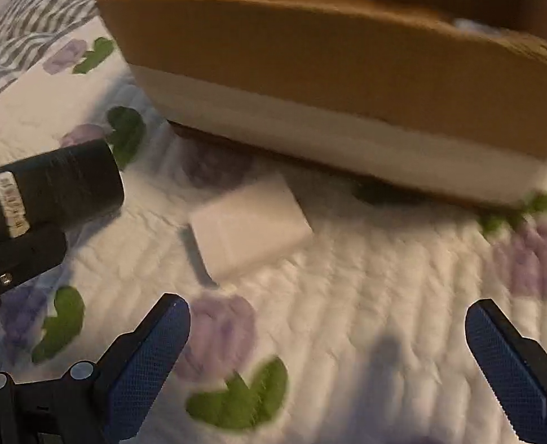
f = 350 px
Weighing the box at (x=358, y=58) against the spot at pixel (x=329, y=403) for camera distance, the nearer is the box at (x=358, y=58).
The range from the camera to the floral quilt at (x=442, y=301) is 5.6 inches.
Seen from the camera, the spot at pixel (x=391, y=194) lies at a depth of 6.8 inches.
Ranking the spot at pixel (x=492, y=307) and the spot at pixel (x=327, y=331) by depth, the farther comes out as the spot at pixel (x=327, y=331).
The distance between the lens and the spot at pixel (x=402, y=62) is 3.5 inches.
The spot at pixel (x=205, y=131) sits 7.2 inches from the camera.
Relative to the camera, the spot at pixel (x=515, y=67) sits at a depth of 2.9 inches.
